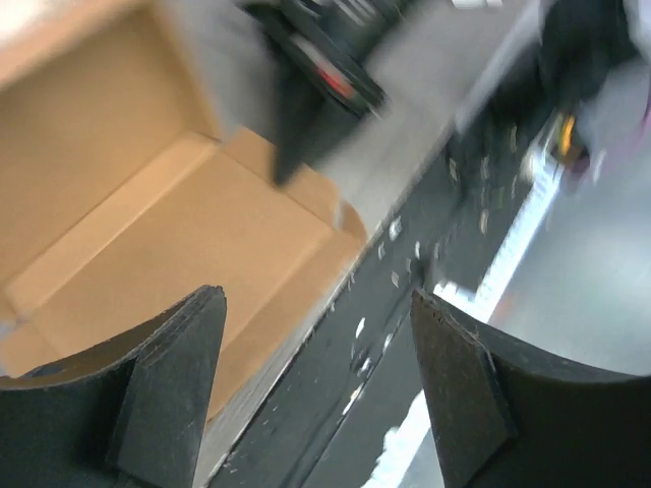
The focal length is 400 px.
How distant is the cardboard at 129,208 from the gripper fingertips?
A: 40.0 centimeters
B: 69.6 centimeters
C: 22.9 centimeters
C

